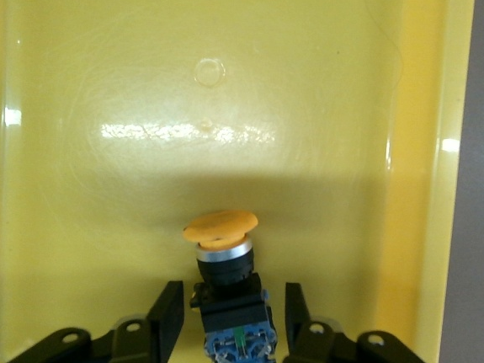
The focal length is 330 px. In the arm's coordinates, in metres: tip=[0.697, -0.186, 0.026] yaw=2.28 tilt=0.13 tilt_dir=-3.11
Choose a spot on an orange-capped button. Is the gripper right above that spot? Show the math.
Orange-capped button: at (225, 256)
Where the gripper would land: (235, 300)
Offset right in the picture ≈ -0.004 m
Offset up in the picture ≈ 0.023 m
Picture right, in the arm's axes = (cos(yaw), sin(yaw)) = (cos(2.28), sin(2.28)) = (-0.651, 0.759)
Picture up, in the arm's axes = (-sin(yaw), cos(yaw)) = (-0.759, -0.651)
Move = offset right × picture right + offset up × picture up = -0.004 × (-0.651, 0.759) + 0.023 × (-0.759, -0.651) = (-0.015, -0.018) m
Target = tip + move = (0.697, -0.186) + (-0.015, -0.018) = (0.682, -0.204) m
Length of the move = √((-0.015)² + (-0.018)²) = 0.023 m
Lined up (within 0.02 m)? 0.023 ≥ 0.02, so no
